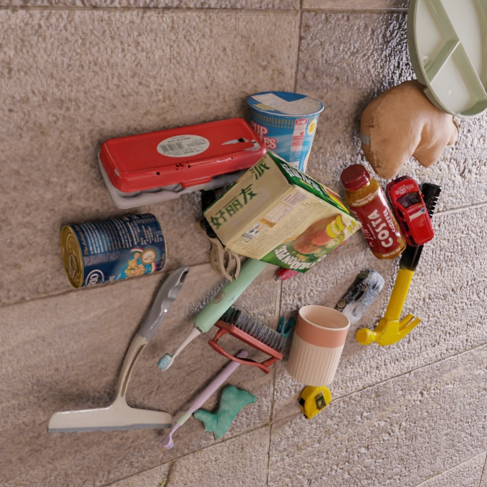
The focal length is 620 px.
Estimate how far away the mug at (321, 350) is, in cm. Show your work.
Edges: (326, 306), (309, 385)
True size ≈ 13.2 cm
Size in pixels = √((326 - 309)² + (385 - 306)²) = 81 px
Distance = focal length × true size / size in pixels = 620 × 13.2 / 81 = 101.0 cm
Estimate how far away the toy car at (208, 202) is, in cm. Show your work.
Edges: (232, 183), (217, 238)
True size ≈ 7.5 cm
Size in pixels = √((232 - 217)² + (238 - 183)²) = 57 px
Distance = focal length × true size / size in pixels = 620 × 7.5 / 57 = 81.6 cm
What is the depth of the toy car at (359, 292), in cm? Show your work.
Edges: (377, 271), (345, 315)
True size ≈ 9.1 cm
Size in pixels = √((377 - 345)² + (315 - 271)²) = 54 px
Distance = focal length × true size / size in pixels = 620 × 9.1 / 54 = 104.5 cm
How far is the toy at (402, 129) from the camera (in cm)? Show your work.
Edges: (374, 170), (451, 114)
True size ≈ 14.6 cm
Size in pixels = √((451 - 374)² + (170 - 114)²) = 95 px
Distance = focal length × true size / size in pixels = 620 × 14.6 / 95 = 95.3 cm
